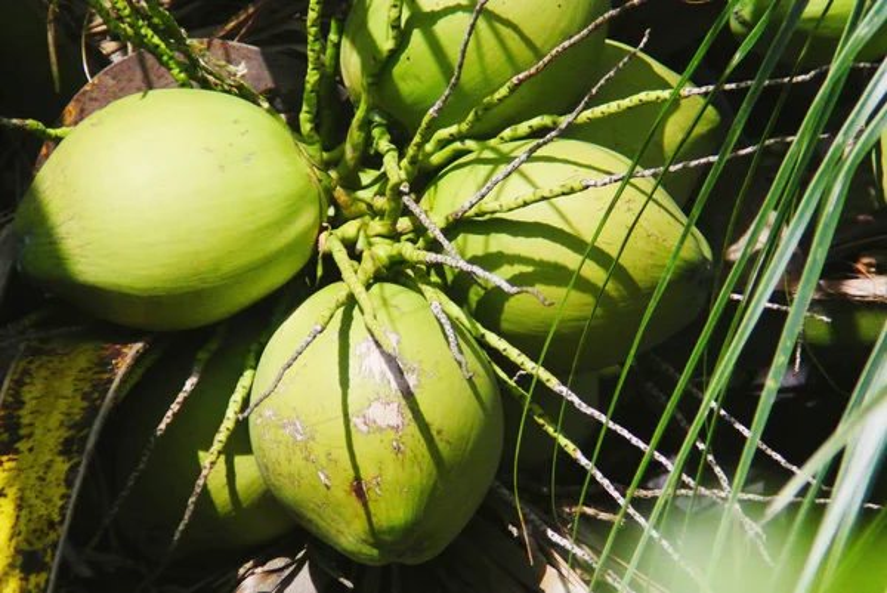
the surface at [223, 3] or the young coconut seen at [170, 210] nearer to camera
I'd say the young coconut seen at [170, 210].
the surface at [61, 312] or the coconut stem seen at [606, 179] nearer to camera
I'd say the coconut stem seen at [606, 179].
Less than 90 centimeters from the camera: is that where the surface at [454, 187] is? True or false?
False.
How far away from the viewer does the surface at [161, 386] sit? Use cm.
Looks like 127.0 centimeters.
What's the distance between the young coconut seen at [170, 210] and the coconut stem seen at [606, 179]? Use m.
roughly 0.316 meters
